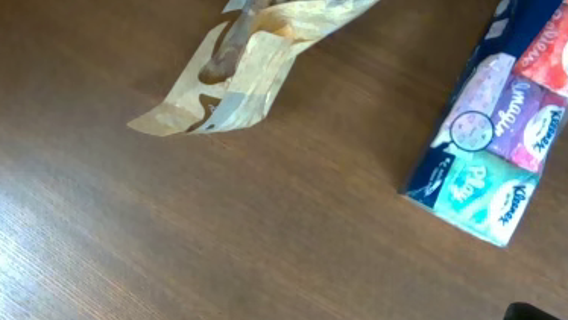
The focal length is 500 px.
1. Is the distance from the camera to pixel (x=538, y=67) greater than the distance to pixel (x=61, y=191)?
no
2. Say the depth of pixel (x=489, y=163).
Roughly 33.3 centimetres from the viewpoint.
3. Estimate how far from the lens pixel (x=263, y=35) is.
Somewhere near 30.7 centimetres.
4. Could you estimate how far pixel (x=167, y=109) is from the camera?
39.7 centimetres, roughly.
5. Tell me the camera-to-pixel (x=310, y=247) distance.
That's 39.9 centimetres.
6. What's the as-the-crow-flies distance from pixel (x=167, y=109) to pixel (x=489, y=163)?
I'd say 24.2 centimetres.
